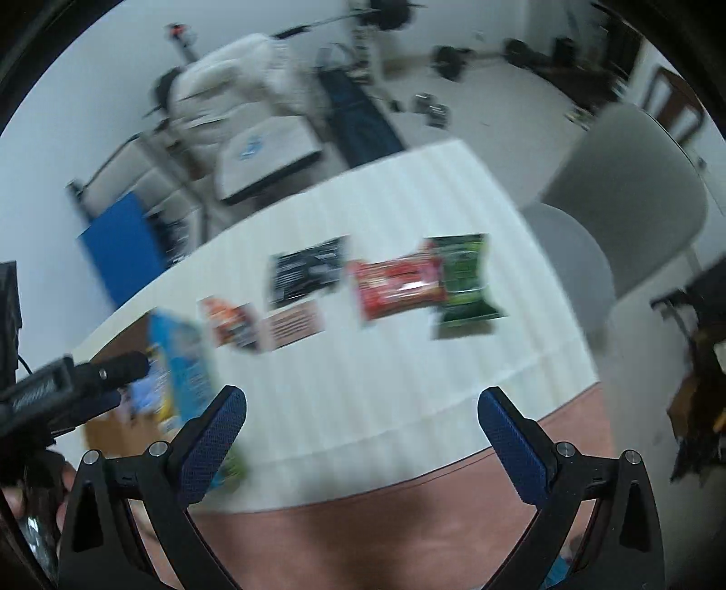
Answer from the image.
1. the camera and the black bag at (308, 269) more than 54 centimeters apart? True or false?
false
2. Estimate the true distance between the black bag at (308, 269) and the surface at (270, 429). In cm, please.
23.8 centimeters
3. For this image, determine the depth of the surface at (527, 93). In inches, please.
51.5 inches
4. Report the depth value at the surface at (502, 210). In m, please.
0.377 meters
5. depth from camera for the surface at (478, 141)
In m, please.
1.229 meters
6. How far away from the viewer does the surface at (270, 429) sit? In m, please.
0.351 meters
